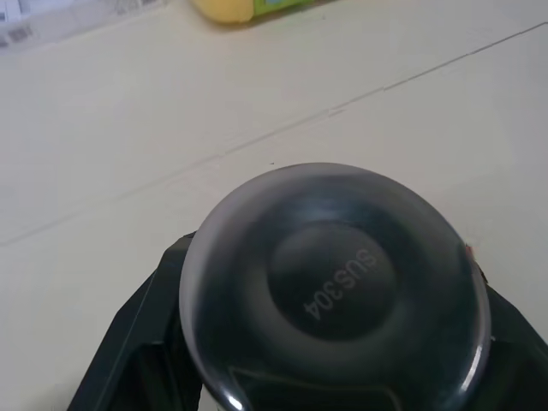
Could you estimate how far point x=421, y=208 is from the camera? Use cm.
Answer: 6.7 centimetres, roughly.
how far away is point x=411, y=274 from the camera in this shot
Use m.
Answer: About 0.060 metres.
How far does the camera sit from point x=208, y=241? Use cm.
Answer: Estimated at 6.4 centimetres.
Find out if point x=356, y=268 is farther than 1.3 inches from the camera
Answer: Yes.
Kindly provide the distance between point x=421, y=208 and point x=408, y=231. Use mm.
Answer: About 7 millimetres, straight-line.
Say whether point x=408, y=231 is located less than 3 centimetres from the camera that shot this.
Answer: No.
